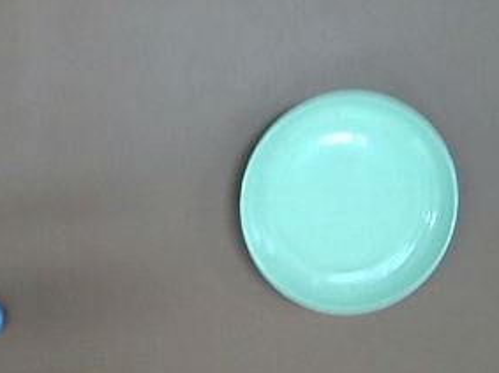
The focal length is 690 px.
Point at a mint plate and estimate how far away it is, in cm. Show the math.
Position in the image: (348, 204)
Edges: (349, 90), (349, 314)
Apparent size = 314 - 90 = 224 px
Actual size: about 20.1 cm
Distance from the camera = focal length * actual size / apparent size = 690 * 20.1 / 224 = 61.9 cm
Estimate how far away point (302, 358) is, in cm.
63.8
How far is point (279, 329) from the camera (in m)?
0.635
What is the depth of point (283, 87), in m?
0.619
